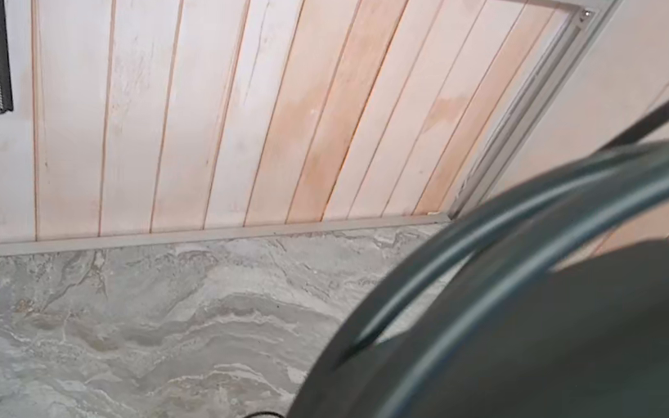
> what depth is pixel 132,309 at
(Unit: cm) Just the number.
61.6
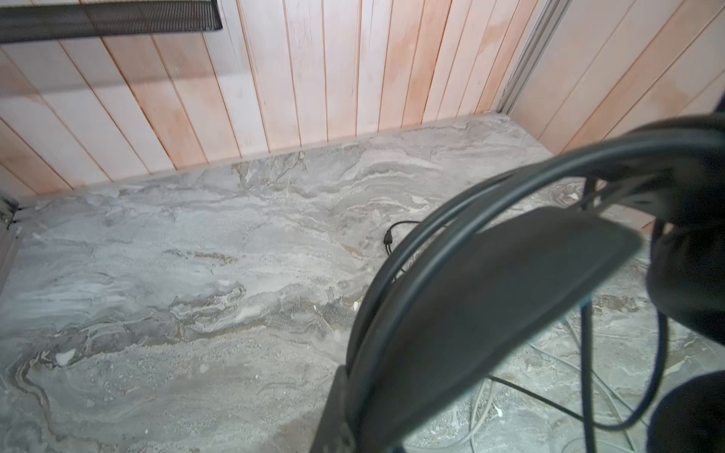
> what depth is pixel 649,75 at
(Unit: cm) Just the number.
50.8
